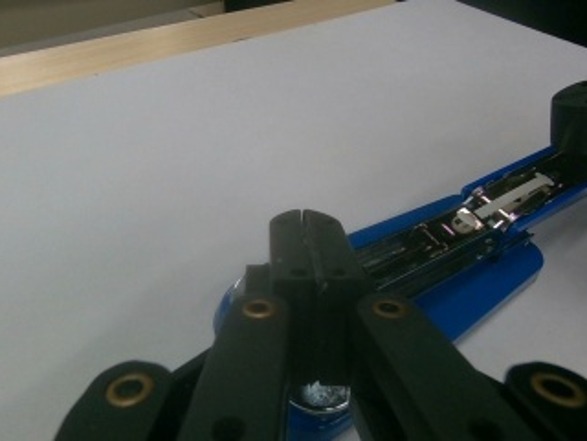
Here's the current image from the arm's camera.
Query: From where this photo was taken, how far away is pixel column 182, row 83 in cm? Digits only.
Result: 25.2
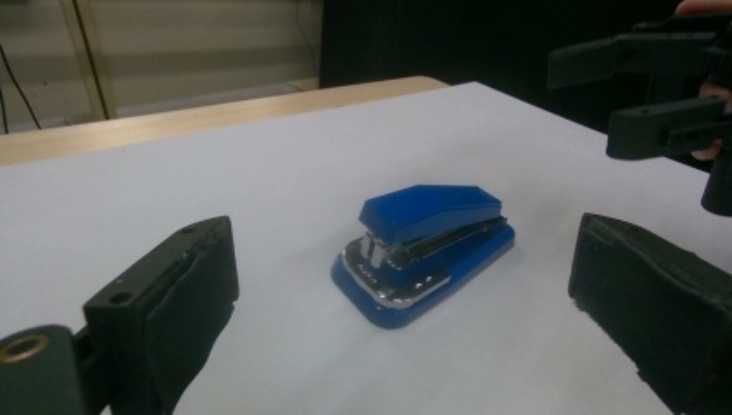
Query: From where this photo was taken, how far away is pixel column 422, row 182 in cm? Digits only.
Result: 32.8
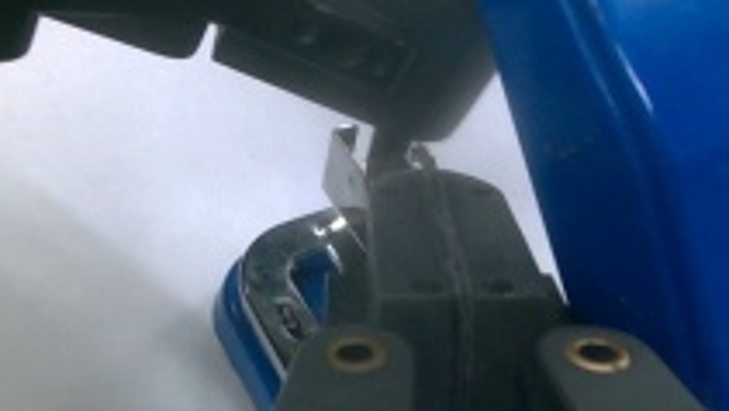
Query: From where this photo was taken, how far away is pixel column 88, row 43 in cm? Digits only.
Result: 21.6
